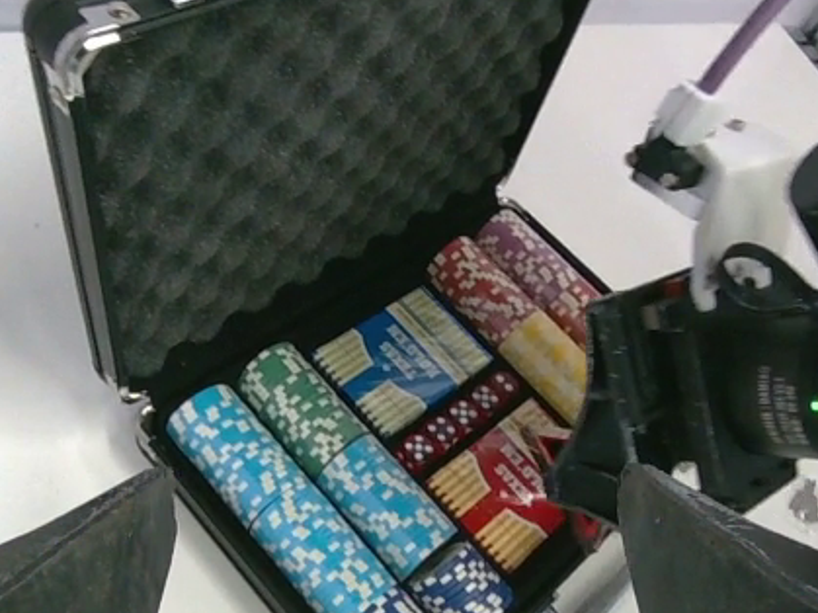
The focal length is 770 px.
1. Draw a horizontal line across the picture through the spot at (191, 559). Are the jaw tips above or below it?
Above.
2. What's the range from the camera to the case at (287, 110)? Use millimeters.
Approximately 316 millimetres.
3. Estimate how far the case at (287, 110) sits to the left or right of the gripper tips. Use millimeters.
46 millimetres to the left.
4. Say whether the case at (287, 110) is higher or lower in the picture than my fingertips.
Higher.
